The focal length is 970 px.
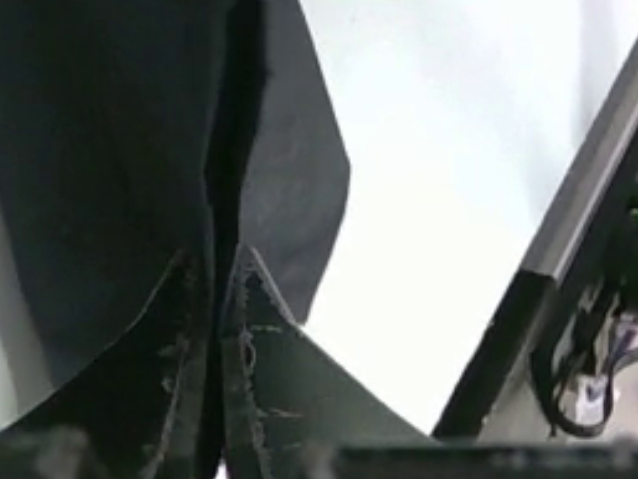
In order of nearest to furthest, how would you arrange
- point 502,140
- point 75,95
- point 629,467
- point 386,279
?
1. point 629,467
2. point 75,95
3. point 386,279
4. point 502,140

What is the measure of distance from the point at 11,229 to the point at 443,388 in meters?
0.232

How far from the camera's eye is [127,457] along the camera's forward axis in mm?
74

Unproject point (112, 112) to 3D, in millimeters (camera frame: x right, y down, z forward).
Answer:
(-30, -18, 138)

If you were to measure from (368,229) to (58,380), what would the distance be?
0.390 ft

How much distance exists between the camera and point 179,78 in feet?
0.428

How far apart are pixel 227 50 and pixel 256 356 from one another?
0.047 m

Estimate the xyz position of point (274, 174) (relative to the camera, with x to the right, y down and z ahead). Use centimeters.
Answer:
(-0.9, -1.3, 19.9)

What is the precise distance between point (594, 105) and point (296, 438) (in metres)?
0.396

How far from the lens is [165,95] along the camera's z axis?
0.434 feet

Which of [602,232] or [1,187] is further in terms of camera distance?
[602,232]

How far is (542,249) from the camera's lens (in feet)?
1.388

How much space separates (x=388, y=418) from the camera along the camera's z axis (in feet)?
0.288

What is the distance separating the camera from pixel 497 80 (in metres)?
0.331

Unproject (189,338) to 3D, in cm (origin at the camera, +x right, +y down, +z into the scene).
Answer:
(-1.4, 1.1, 10.5)

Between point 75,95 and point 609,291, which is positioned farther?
point 609,291

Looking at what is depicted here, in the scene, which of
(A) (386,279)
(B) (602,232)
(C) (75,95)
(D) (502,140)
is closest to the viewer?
(C) (75,95)

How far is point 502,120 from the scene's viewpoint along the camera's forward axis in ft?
1.134

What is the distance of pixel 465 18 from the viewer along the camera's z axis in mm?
294

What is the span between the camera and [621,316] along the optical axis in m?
0.504

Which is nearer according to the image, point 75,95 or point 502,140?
point 75,95

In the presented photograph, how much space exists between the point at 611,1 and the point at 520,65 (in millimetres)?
110
